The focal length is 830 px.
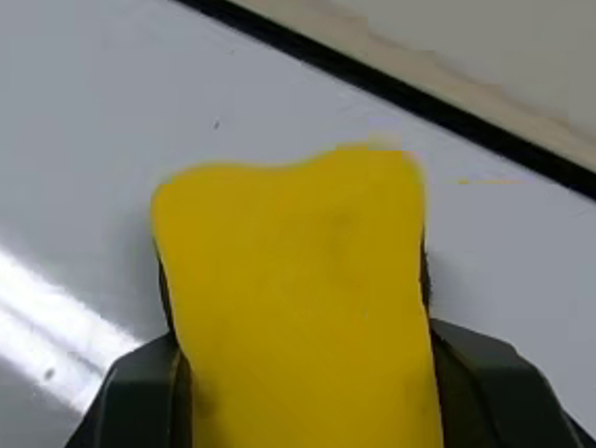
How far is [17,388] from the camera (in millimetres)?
111

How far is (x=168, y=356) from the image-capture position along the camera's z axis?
0.091 meters

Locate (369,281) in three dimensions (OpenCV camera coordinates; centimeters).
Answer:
(0.8, 0.7, 9.9)

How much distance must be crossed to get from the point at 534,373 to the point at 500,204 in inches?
1.54

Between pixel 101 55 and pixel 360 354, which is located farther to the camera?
pixel 101 55

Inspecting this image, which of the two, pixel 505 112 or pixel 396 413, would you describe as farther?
pixel 505 112

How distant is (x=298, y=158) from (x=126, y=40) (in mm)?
35

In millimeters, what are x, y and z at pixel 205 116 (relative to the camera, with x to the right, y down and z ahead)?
(-14, -16, 126)

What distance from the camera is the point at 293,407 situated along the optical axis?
91 millimetres

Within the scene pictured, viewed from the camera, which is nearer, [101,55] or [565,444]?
[565,444]

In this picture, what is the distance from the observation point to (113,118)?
126 mm

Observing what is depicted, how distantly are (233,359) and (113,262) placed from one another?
0.032 m

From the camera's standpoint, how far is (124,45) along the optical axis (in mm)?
132

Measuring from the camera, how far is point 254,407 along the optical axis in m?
0.091

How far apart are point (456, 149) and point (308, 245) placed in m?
0.033

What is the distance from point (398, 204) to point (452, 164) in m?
0.020

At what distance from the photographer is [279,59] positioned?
0.131 meters

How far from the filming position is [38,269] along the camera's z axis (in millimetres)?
118

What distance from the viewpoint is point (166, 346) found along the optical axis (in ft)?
0.312

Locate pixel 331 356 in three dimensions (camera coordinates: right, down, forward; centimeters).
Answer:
(0.4, 1.5, 9.4)
